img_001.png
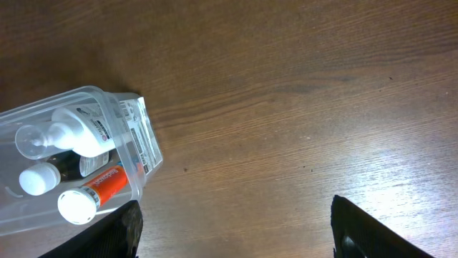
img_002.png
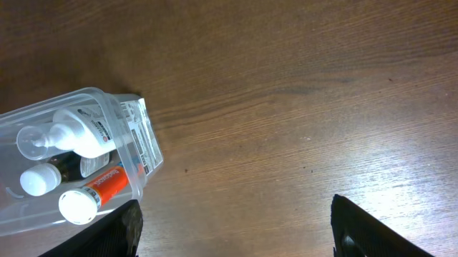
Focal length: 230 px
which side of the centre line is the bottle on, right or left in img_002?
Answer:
Left
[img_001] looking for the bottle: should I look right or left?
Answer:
Left
